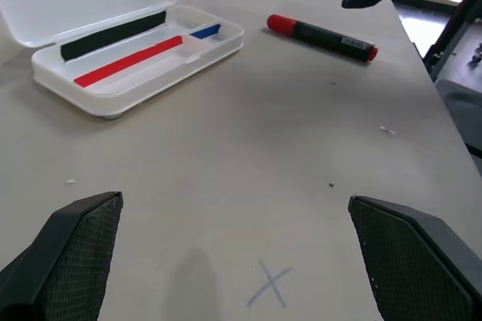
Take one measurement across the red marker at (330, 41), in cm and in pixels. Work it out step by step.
True size ≈ 13.4 cm
Edge pixels: (267, 21), (376, 56)
Size in pixels = √((376 − 267)² + (56 − 21)²) = 114 px
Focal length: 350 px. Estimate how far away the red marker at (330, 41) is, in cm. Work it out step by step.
Depth = focal length × true size ÷ size in pixels = 350 × 13.4 ÷ 114 = 41.1 cm
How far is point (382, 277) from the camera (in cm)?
8.4
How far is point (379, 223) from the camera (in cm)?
8.7
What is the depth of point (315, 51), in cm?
41.4
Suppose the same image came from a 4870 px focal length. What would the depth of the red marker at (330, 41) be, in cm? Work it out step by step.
Depth = focal length × true size ÷ size in pixels = 4870 × 13.4 ÷ 114 = 572.4 cm
